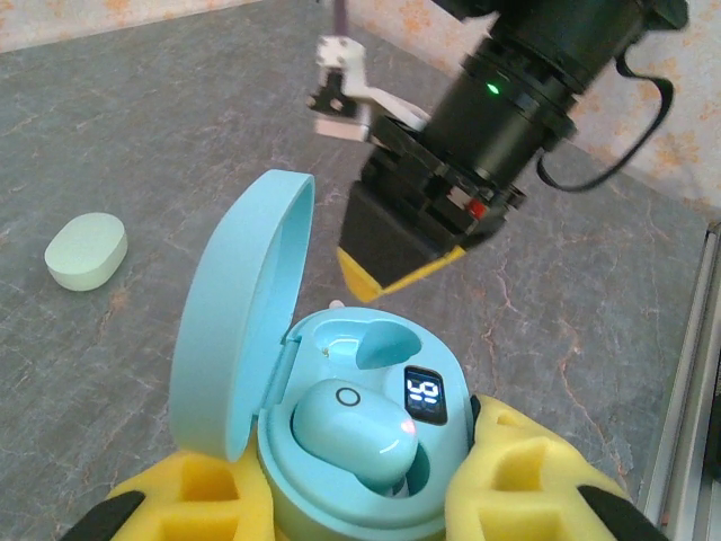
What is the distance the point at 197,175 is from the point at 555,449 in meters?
0.40

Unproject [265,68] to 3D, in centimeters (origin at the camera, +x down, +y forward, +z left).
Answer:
(-25.6, 55.6, 11.3)

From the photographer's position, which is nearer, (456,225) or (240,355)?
(240,355)

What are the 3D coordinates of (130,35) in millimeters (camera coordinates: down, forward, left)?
(-290, 539, 276)

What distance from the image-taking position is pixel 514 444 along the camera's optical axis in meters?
0.07

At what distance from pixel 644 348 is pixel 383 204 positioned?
1.005ft

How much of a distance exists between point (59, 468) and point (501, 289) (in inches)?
13.56

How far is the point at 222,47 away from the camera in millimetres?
567

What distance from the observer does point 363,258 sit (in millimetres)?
238

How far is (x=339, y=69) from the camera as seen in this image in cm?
24.5

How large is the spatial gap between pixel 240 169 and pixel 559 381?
0.34m

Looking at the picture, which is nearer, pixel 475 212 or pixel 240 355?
pixel 240 355

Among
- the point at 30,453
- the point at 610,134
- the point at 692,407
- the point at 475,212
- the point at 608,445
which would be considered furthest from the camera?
the point at 610,134

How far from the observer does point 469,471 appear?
64 millimetres

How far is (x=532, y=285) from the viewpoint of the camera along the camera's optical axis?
1.338 ft

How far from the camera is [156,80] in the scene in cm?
48.9

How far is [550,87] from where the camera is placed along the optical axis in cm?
19.6

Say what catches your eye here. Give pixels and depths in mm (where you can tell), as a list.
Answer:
- pale blue charging case [447,472]
- mint-green case [86,250]: 300 mm
